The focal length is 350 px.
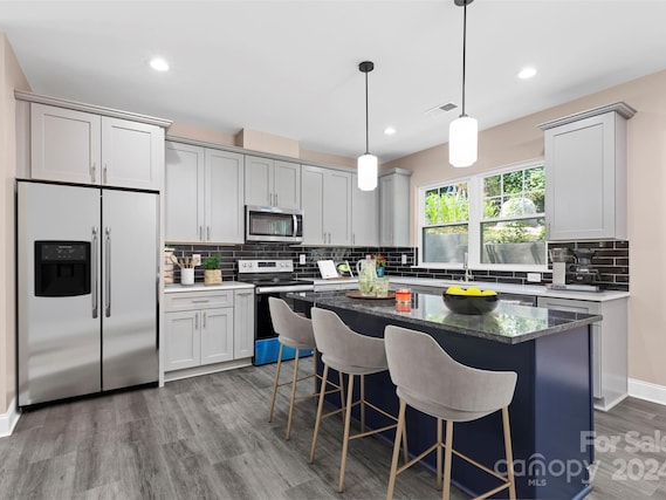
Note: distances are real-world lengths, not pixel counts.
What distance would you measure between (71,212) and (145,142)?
869mm

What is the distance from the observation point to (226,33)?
2393 millimetres

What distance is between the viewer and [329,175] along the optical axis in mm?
4867

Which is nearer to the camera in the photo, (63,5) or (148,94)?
(63,5)

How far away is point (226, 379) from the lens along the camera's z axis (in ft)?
11.3

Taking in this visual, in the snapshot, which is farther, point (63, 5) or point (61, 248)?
point (61, 248)

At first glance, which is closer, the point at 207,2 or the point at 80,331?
the point at 207,2

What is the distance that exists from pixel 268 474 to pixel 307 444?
0.36 m

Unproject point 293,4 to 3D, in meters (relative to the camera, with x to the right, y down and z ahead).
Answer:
(-0.24, -1.48, 2.12)

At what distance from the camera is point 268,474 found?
193 cm

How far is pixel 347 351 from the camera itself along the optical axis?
1847 mm

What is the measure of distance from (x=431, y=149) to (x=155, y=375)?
427 centimetres

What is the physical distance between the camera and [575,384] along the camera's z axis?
5.73 ft

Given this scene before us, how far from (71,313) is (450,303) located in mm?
2867

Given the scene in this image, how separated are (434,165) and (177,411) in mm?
4132

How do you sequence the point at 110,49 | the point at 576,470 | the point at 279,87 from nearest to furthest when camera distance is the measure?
1. the point at 576,470
2. the point at 110,49
3. the point at 279,87

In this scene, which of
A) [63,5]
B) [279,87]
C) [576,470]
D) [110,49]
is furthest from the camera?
[279,87]

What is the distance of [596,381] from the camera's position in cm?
277

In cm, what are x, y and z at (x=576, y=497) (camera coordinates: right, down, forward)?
(119, 121, 175)

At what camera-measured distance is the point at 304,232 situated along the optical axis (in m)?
4.66

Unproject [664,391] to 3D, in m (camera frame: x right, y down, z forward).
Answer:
(2.64, 1.13, 2.87)

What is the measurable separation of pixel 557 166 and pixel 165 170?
3802 mm

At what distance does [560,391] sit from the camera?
166cm
